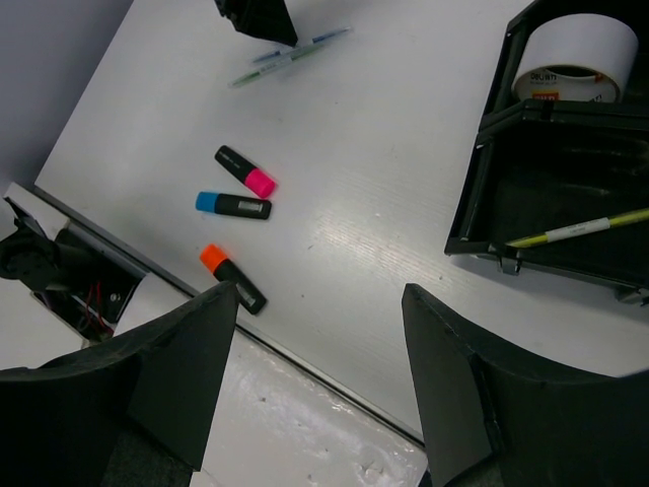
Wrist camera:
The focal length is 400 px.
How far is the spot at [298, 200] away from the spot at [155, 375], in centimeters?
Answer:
39.1 cm.
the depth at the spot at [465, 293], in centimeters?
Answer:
37.0 cm.
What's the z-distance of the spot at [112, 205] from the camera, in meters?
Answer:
0.591 m.
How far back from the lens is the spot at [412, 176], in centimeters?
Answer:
41.9 cm.
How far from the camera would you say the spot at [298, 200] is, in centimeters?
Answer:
46.6 cm.
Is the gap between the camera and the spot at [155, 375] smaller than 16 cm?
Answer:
Yes.
